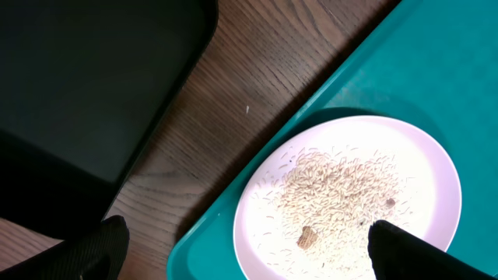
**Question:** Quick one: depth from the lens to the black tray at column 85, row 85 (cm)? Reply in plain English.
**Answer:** Somewhere near 17.6 cm.

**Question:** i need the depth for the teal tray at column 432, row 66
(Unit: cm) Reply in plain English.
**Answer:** 19.0 cm.

